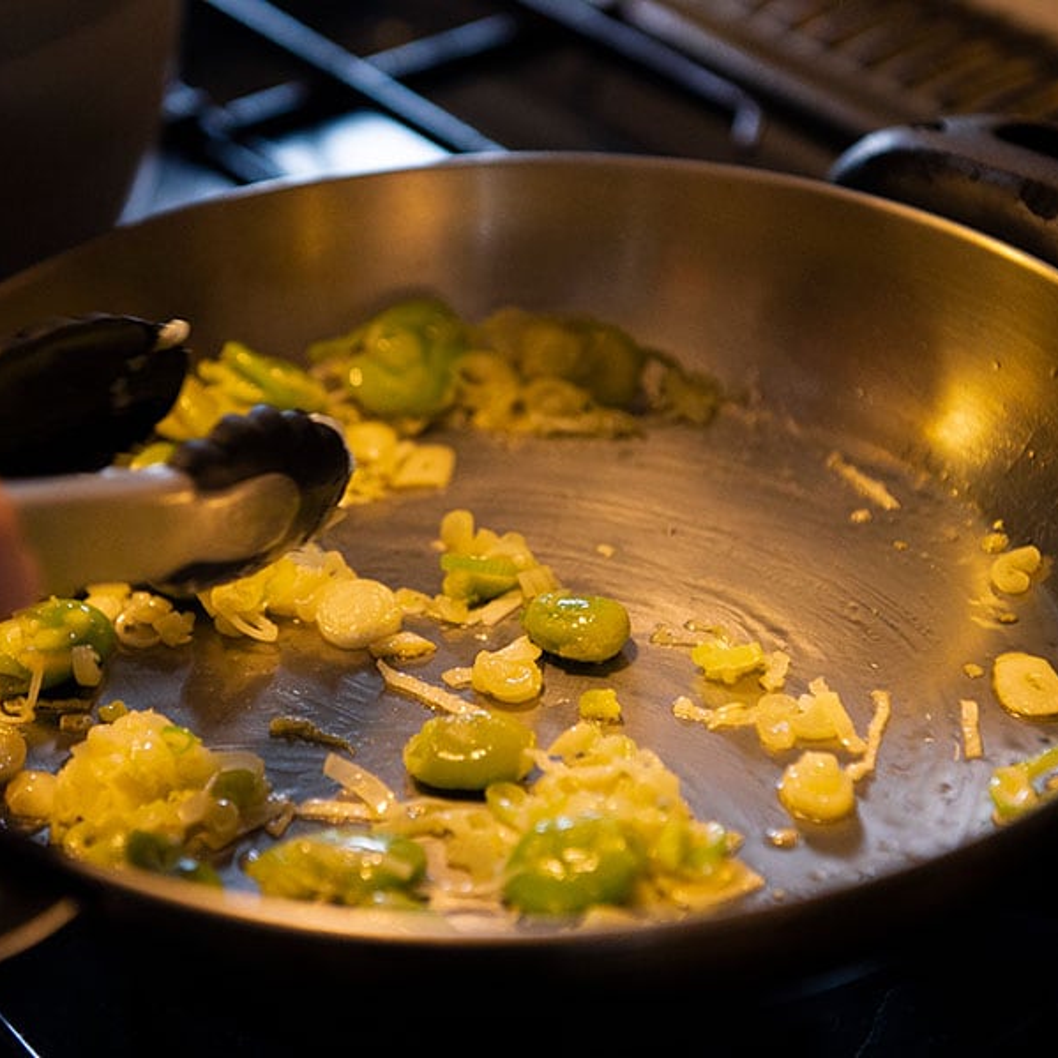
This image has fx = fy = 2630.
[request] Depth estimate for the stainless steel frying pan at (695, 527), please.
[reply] 579 millimeters, roughly.
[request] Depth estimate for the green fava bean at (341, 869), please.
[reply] 464 millimeters, roughly.
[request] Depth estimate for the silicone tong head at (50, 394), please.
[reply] 498 millimeters, roughly.
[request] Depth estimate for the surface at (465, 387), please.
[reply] 614 millimeters, roughly.
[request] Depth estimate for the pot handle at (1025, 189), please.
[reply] 567 millimeters, roughly.
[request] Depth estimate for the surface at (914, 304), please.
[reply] 592 millimeters, roughly.
